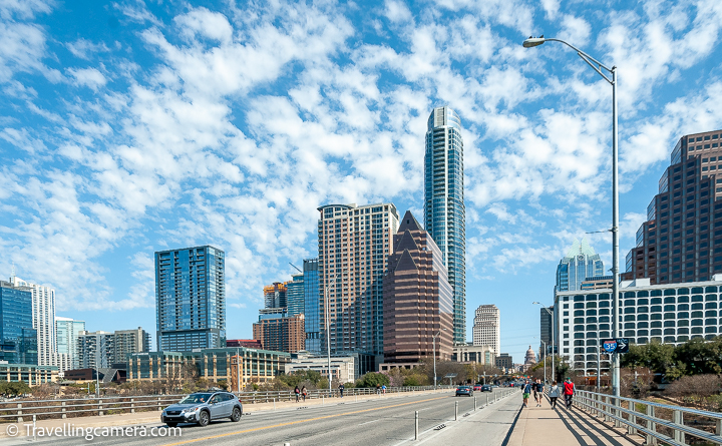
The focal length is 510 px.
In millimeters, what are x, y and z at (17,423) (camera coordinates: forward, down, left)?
(19953, 7843, 13432)

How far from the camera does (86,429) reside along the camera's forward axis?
761 inches

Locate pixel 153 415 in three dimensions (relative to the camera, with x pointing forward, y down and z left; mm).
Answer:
(25062, 9458, 10172)

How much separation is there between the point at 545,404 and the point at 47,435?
30.9 m

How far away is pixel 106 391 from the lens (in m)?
68.9

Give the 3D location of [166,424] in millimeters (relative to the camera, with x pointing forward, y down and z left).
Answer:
(20891, 8253, 7945)

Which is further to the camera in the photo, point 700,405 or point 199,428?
point 700,405

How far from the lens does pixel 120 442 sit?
1598 cm

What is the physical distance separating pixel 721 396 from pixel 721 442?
152 ft

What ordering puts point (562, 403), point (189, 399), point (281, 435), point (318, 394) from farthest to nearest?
point (318, 394) → point (562, 403) → point (189, 399) → point (281, 435)

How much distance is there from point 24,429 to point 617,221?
22.6m

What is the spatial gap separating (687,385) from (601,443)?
80913mm

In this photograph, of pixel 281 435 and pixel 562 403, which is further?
pixel 562 403

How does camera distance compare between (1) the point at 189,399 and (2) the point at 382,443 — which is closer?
(2) the point at 382,443

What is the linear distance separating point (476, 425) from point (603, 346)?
23.3 feet

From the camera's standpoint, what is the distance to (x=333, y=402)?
141 ft

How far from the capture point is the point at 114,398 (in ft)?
87.0

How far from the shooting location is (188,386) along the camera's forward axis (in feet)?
255

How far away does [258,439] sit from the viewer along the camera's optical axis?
16.5m

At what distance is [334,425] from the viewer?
70.8 feet

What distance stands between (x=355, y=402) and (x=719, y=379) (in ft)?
201

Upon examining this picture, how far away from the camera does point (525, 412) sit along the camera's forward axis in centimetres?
2744

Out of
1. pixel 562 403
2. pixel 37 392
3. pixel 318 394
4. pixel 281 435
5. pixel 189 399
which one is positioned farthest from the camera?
pixel 318 394
